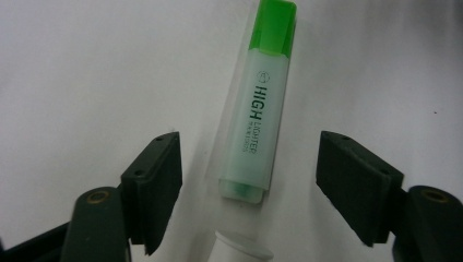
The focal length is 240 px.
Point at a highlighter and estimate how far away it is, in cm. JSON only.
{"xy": [254, 123], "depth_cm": 12.0}
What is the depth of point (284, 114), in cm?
14.0
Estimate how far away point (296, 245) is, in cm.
11.9
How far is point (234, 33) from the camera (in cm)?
15.4
